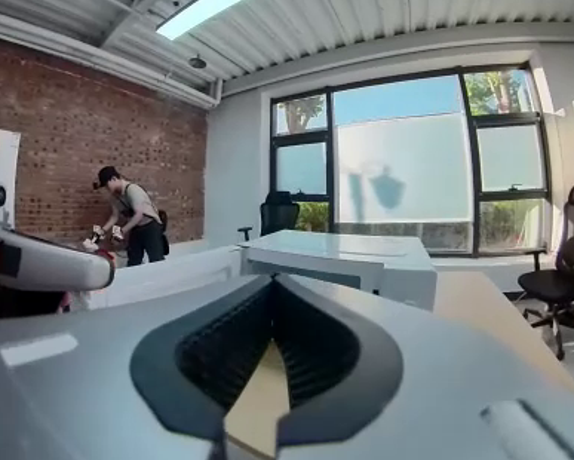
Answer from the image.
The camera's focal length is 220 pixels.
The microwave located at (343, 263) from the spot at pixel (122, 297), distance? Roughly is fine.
41 cm
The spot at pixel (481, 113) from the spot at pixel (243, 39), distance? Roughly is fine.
288 cm
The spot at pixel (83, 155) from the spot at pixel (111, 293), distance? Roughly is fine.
267 cm
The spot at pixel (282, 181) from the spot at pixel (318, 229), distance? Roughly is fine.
85 cm
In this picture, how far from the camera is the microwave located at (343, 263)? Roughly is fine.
It's roughly 48 cm from the lens.
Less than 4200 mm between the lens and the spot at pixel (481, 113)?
Yes
